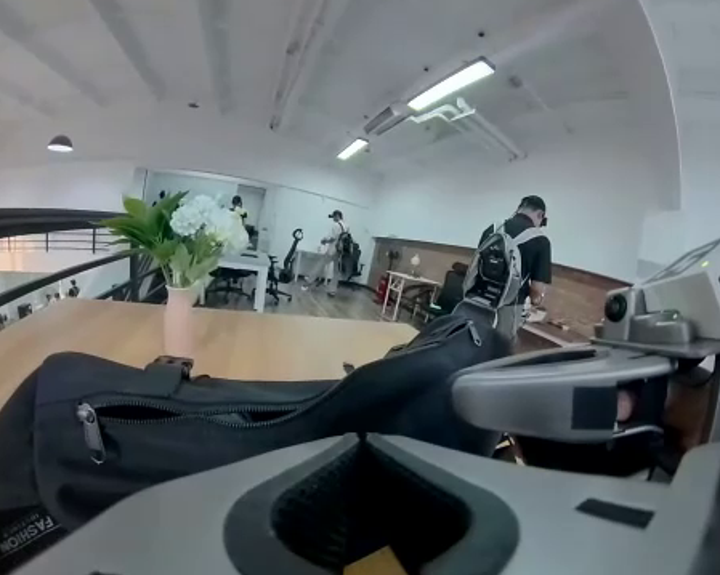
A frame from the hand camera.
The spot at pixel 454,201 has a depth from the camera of 368.4cm.
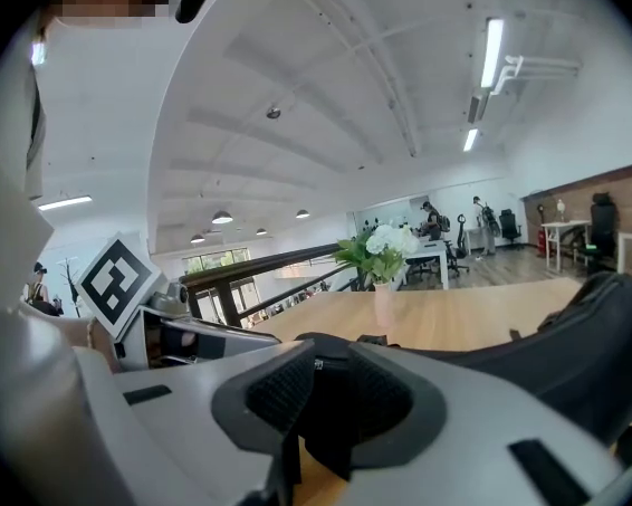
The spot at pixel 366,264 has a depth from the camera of 43.4cm.
